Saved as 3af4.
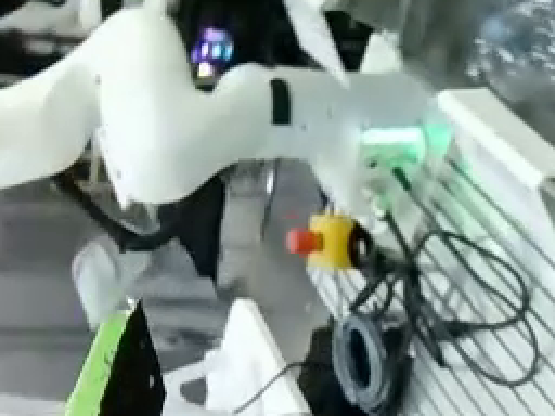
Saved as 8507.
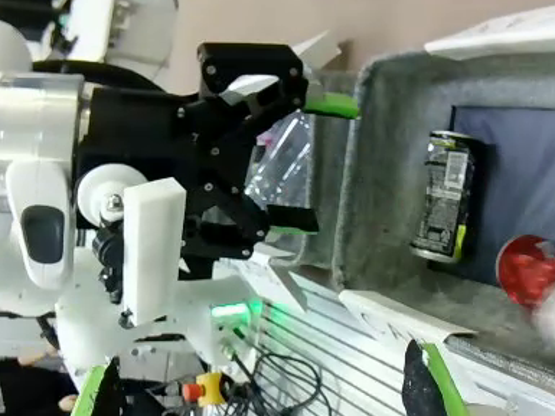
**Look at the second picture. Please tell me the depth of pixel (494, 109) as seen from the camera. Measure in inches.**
17.9 in

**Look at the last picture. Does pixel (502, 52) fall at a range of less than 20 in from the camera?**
yep

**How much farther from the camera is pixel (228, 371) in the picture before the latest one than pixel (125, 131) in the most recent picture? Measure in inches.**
38.4 in

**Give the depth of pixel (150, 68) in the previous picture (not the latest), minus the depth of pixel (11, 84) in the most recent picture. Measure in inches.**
23.0 in

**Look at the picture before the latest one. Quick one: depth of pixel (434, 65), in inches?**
24.2 in

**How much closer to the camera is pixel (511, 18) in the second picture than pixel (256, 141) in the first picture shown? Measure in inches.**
21.0 in

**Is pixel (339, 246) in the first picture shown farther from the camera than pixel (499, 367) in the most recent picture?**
yep

